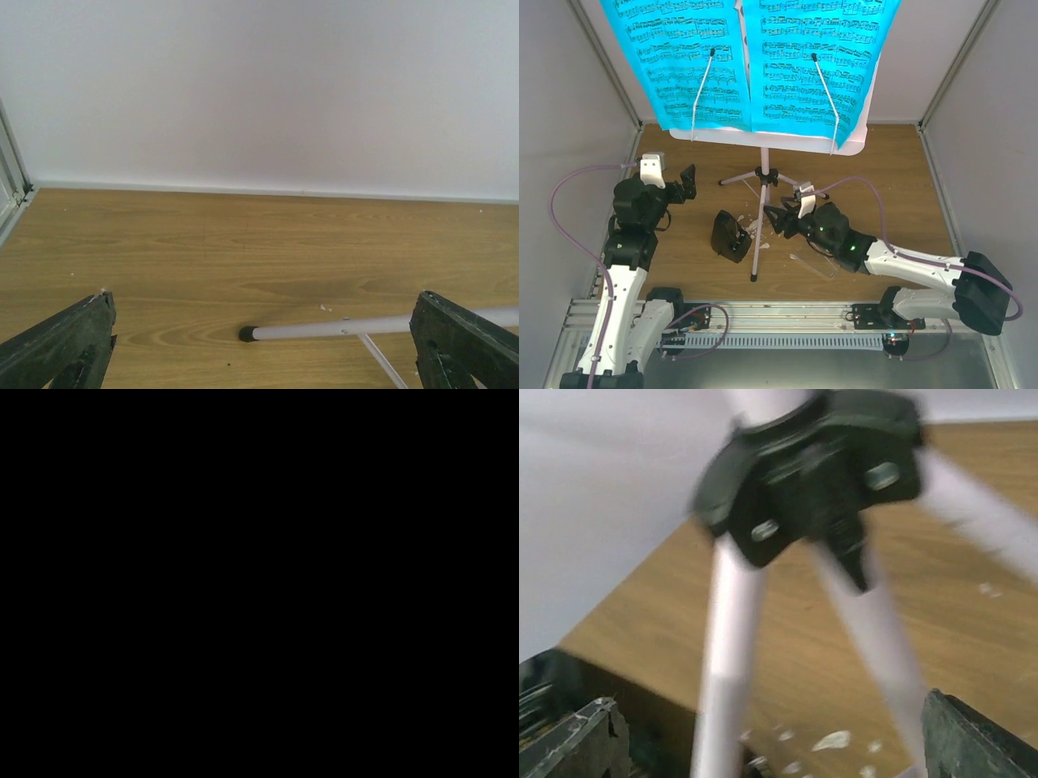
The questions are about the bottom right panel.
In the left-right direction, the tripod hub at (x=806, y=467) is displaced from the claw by 0.008 m right.
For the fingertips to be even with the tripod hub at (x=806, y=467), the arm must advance 0.038 m.
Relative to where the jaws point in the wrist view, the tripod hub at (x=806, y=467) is 0.045 m up.
